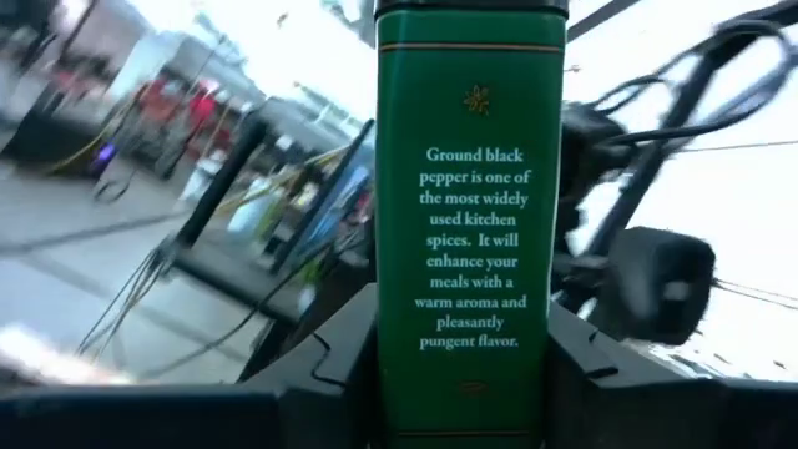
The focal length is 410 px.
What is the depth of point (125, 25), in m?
4.044
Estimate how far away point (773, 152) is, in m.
2.700
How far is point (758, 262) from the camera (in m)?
3.140
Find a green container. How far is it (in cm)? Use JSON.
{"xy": [469, 51], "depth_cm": 6.7}
